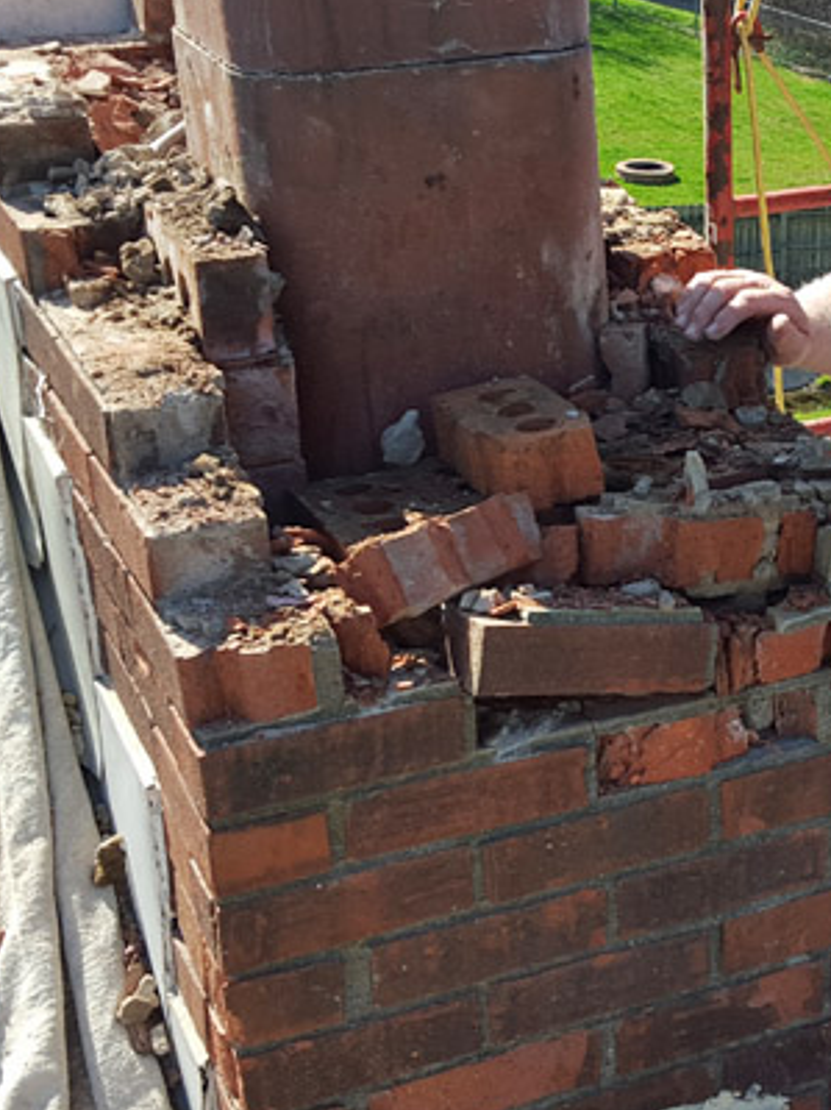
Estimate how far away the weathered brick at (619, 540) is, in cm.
198.3
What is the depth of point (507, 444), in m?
2.050
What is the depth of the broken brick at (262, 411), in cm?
217.6
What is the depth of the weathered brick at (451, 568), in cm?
192.4
